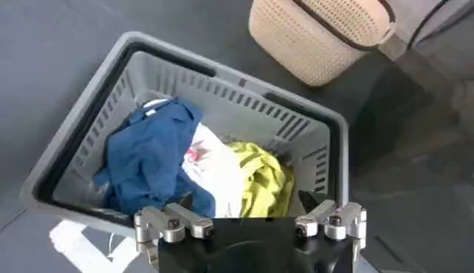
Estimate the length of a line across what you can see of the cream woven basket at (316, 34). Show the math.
True size: about 33.4 cm
Edges: (258, 43), (382, 43)
Apparent size = 382 - 258 = 124 px
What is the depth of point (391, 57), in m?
0.91
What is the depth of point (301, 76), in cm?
72.9
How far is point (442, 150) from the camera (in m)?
0.36
